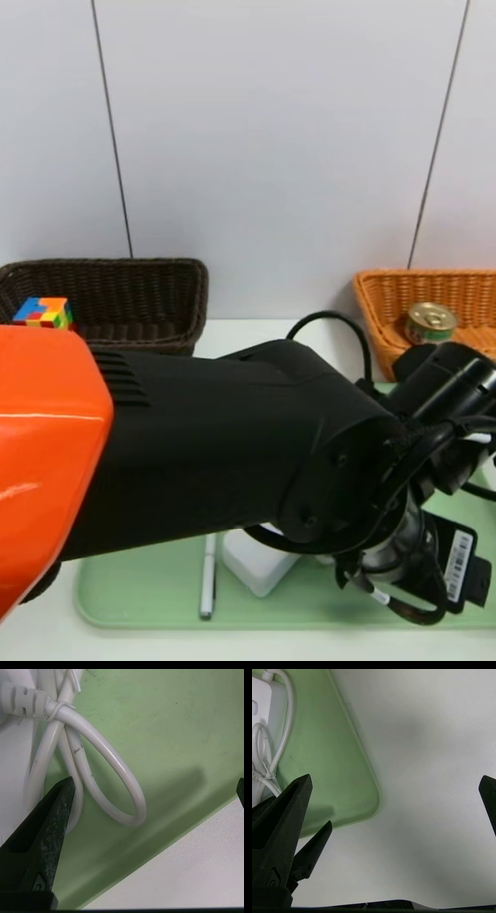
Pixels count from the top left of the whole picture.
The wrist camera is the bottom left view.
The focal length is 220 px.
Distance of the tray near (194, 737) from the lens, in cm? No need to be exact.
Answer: The depth is 14 centimetres.
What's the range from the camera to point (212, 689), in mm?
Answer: 137 millimetres from the camera.
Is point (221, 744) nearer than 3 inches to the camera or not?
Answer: nope
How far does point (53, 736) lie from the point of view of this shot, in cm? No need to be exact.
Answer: Estimated at 10 centimetres.
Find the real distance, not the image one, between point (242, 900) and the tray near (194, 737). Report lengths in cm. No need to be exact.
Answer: 14 centimetres
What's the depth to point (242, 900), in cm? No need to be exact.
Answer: Approximately 18 centimetres.
